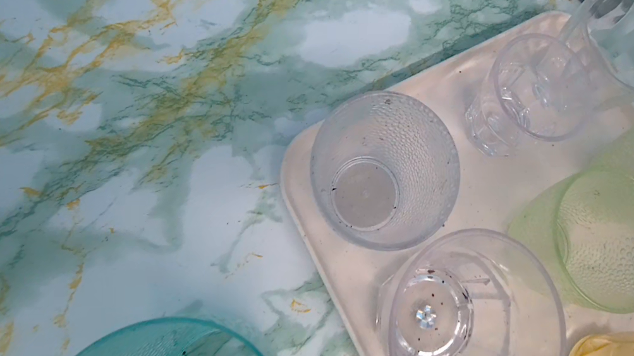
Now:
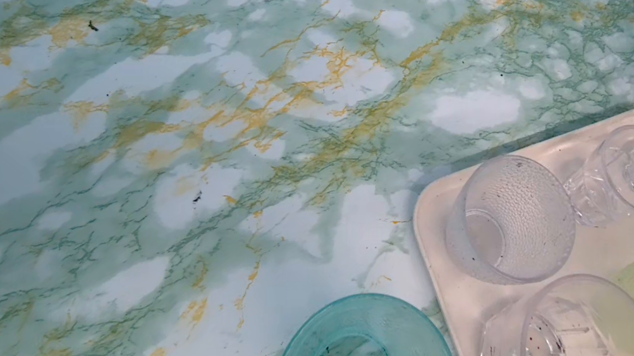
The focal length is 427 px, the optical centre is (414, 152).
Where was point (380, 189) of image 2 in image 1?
[239, 148]
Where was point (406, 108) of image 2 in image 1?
[264, 43]
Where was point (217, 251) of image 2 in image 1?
[21, 261]
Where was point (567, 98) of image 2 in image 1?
[467, 7]
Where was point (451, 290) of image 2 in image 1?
[337, 256]
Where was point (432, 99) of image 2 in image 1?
[299, 27]
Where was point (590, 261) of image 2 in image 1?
[499, 195]
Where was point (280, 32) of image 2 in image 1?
out of view
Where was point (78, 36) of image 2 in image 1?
out of view
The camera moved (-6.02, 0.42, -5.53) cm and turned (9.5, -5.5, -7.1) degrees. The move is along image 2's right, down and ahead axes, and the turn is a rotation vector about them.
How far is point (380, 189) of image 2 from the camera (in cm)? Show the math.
In image 1: (239, 148)
Lens distortion: small
With the camera's turn undone = (239, 148) rotated by (-9.5, 5.5, 7.1) degrees = (281, 199)
Disparity in x = 281 − 380 = -99 px
Pixels from centre = 281 − 414 = -133 px
Depth = (focal length × move right − pixels from centre × move ahead) / disparity = (427 × (-6.02) − (-133) × (-5.53)) / (-99) = (-2570.54 − 735.49) / (-99) = -3306.03 / (-99) = 33.4 cm
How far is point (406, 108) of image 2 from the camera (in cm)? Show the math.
In image 1: (264, 43)
Lens distortion: small, but non-square pixels can throw off triangulation
Estimated depth ≈ 36.1 cm
